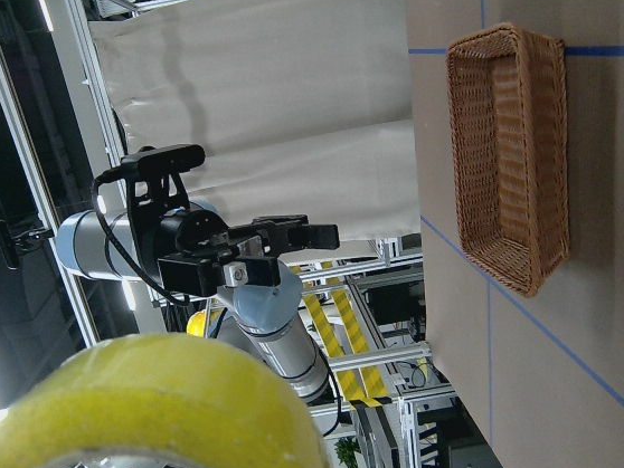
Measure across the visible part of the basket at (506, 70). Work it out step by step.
Actual size ≈ 34.1 cm
Edges: (503, 24), (516, 290)
Apparent size = √((516 − 503)² + (290 − 24)²) = 266 px
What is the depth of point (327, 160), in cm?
181.4
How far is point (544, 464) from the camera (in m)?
0.85
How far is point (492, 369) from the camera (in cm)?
100.6
